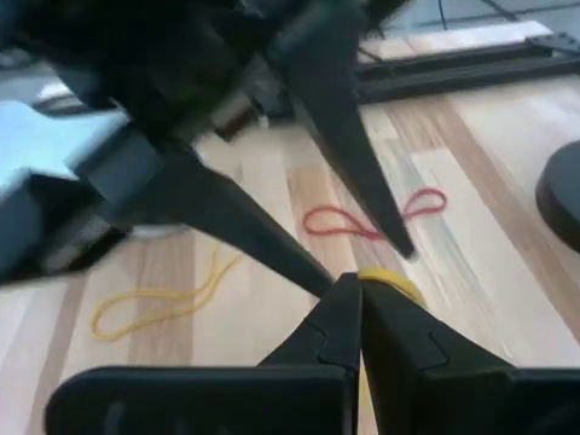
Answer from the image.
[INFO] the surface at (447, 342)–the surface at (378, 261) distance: 0.257 m
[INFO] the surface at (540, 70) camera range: 0.479 m
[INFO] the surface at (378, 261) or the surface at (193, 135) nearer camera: the surface at (193, 135)
